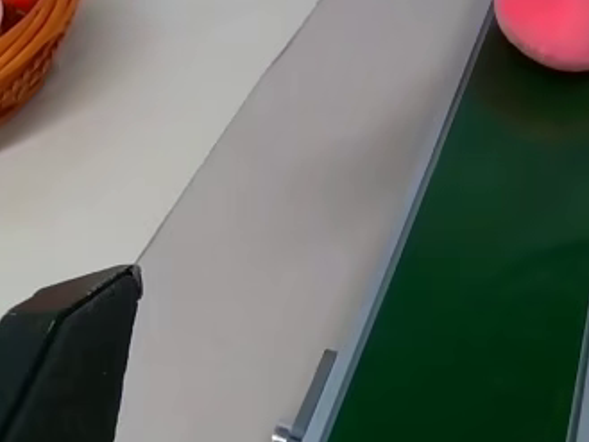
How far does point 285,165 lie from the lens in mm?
415

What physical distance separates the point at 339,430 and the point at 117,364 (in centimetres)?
15.0

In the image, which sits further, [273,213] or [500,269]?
[273,213]

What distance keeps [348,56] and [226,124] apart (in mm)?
103

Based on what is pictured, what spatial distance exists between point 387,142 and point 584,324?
0.199m

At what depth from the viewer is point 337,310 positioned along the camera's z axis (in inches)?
13.61

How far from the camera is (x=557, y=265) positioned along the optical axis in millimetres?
270

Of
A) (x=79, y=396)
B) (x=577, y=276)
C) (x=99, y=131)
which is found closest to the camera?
(x=79, y=396)

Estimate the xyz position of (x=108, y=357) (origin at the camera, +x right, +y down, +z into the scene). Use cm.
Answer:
(-2.3, 1.7, 8.8)

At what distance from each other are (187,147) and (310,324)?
0.147 metres

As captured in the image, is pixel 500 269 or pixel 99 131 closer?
pixel 500 269

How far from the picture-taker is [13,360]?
0.070 meters

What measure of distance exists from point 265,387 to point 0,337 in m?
0.256

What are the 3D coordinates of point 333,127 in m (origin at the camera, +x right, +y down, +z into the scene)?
(0.024, -0.057, 0.434)

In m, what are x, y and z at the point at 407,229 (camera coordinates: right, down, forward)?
(0.046, 0.004, 0.286)

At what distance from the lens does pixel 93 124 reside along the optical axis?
0.445 m

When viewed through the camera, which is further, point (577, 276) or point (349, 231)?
point (349, 231)

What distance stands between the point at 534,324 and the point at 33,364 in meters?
0.216

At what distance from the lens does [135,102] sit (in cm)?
45.7

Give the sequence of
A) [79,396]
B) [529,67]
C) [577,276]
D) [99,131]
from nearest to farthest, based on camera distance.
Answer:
[79,396] → [577,276] → [529,67] → [99,131]

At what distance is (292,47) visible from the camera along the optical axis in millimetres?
493

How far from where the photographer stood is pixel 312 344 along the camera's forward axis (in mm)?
333

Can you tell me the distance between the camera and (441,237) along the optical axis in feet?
0.928
